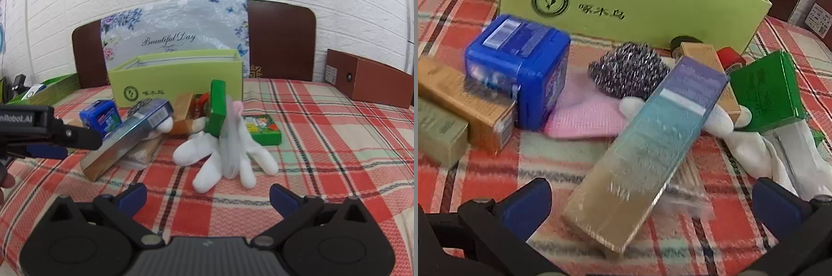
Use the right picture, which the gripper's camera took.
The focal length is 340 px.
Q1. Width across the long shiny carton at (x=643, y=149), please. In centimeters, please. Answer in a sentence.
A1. The width across the long shiny carton at (x=643, y=149) works out to 3.8 cm.

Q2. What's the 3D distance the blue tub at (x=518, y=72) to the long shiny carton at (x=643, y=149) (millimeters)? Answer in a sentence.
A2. The blue tub at (x=518, y=72) and the long shiny carton at (x=643, y=149) sit about 86 mm from each other.

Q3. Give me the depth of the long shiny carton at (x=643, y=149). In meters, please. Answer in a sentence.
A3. The long shiny carton at (x=643, y=149) has a depth from the camera of 0.192 m.

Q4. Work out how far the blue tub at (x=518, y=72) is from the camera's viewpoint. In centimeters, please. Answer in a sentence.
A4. The camera is separated from the blue tub at (x=518, y=72) by 18.9 cm.

